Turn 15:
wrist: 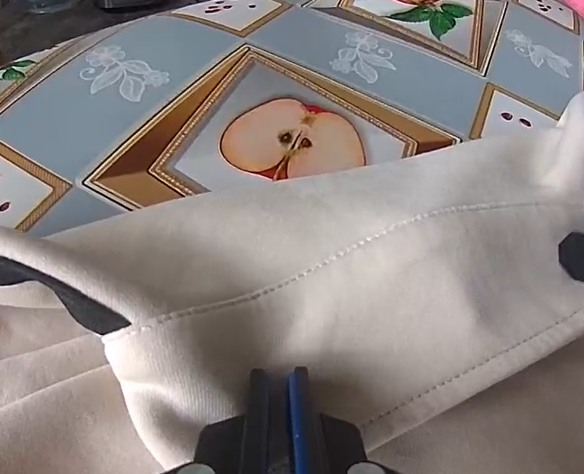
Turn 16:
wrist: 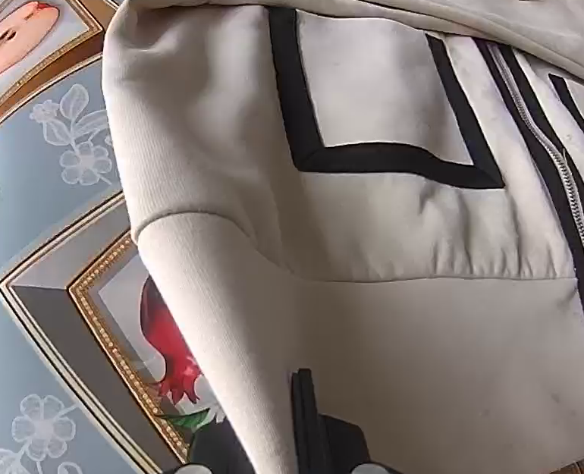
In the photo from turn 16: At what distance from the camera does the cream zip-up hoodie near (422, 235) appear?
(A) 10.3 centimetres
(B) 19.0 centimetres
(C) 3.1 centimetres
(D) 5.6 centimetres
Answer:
(B) 19.0 centimetres
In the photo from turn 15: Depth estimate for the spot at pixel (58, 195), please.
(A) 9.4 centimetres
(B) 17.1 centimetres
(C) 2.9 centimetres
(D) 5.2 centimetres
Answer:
(B) 17.1 centimetres
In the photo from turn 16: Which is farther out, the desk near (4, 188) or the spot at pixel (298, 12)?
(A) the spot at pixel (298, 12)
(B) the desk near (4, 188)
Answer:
(A) the spot at pixel (298, 12)
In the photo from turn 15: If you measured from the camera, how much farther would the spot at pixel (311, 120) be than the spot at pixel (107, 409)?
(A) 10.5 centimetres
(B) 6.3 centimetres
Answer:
(A) 10.5 centimetres
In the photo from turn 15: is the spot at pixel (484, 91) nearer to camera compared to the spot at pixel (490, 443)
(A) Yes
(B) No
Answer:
(B) No
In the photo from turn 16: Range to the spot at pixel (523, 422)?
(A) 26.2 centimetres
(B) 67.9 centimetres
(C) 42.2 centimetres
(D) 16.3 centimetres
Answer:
(D) 16.3 centimetres
